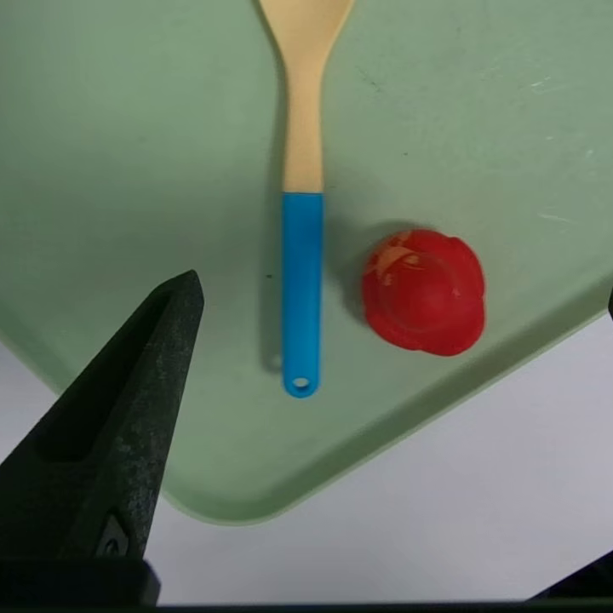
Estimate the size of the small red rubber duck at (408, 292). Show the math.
Real span ≈ 4.5 cm
Edges: (362, 292), (484, 292)
Span in the image = 484 - 362 = 122 px
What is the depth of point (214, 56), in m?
0.182
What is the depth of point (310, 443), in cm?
24.0
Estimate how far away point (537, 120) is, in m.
0.205
